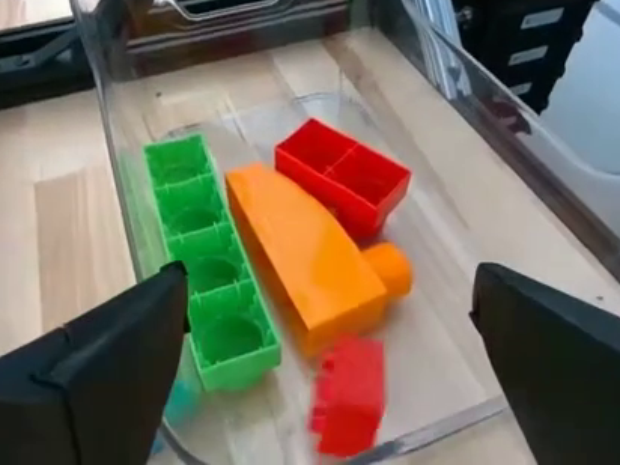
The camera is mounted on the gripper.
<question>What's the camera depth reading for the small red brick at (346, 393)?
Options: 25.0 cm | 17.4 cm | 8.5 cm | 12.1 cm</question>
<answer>17.4 cm</answer>
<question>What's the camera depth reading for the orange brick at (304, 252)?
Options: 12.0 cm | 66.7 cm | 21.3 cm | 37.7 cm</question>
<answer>21.3 cm</answer>
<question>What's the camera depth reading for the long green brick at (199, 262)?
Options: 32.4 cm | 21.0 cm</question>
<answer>21.0 cm</answer>
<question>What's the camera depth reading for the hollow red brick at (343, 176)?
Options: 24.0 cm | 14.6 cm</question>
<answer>24.0 cm</answer>
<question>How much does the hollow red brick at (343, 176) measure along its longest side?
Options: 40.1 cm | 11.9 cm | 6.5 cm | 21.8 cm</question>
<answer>6.5 cm</answer>
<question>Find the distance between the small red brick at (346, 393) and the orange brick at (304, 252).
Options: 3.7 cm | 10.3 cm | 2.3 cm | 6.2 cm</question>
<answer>6.2 cm</answer>
